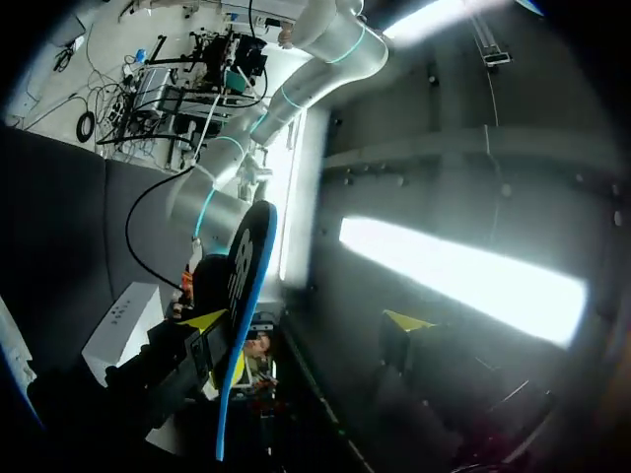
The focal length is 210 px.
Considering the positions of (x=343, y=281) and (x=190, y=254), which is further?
(x=343, y=281)

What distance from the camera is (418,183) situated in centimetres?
238.5

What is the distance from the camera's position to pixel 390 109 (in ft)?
9.218

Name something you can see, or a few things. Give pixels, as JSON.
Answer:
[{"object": "insole", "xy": [242, 316]}]

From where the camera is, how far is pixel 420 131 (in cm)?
223.8

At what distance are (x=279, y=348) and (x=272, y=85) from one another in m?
6.728

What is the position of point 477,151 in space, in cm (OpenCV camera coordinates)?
(158.2, -82.3, 134.1)

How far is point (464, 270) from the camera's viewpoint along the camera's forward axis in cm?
112.5

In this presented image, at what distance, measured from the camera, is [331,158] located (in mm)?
4170

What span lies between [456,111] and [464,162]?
663 mm

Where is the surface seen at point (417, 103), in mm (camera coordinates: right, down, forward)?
(1562, -1943, 2230)

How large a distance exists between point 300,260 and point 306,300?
1.170m

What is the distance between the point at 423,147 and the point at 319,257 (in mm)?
3857

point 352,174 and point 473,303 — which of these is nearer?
point 473,303

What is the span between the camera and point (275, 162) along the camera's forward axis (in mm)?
4662

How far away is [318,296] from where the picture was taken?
5.181m

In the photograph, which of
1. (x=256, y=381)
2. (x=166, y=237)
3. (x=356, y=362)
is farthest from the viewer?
(x=356, y=362)

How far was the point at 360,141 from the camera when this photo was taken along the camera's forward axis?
369.8 centimetres
